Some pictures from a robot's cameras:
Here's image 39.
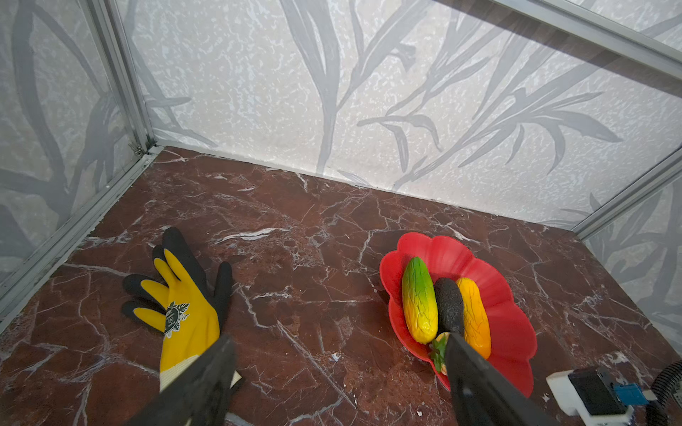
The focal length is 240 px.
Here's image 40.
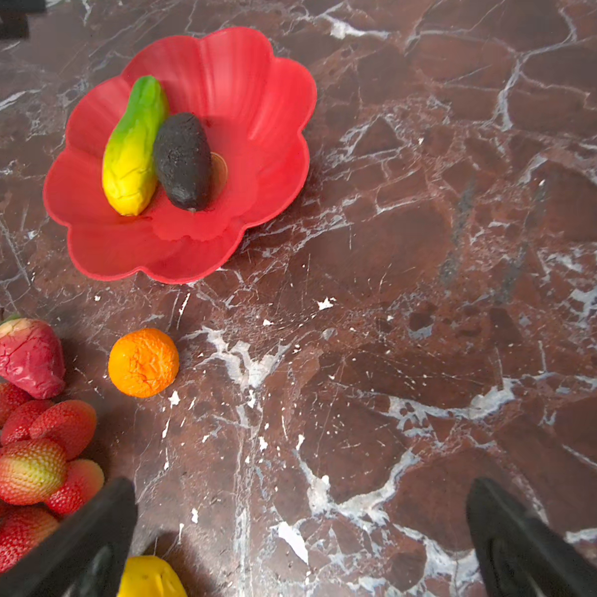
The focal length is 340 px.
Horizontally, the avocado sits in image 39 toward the right.
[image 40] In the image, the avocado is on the left.
